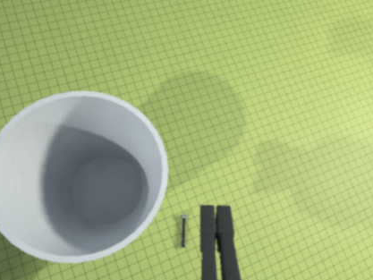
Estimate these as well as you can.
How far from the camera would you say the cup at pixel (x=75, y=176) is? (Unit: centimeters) 22.7
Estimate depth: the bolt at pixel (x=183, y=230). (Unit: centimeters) 22.6
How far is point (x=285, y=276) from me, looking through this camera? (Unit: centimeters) 23.0
